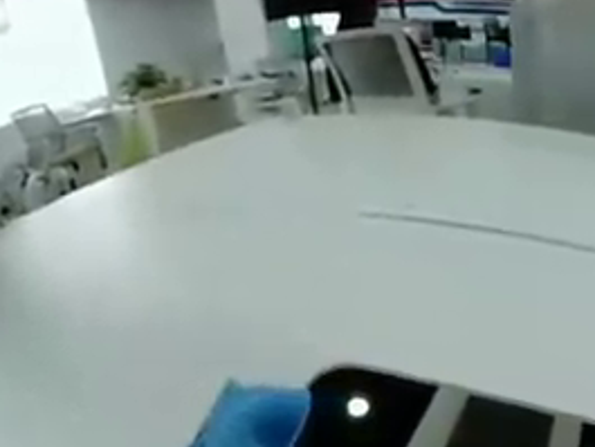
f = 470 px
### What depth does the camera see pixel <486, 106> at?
7.8 feet

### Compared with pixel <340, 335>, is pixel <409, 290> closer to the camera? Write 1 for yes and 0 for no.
0

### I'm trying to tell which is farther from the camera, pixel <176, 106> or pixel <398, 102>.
Pixel <176, 106>

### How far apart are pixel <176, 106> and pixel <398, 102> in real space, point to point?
7.6 feet

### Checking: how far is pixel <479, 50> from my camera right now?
18.3 feet

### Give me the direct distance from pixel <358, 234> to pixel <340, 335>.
0.4 feet

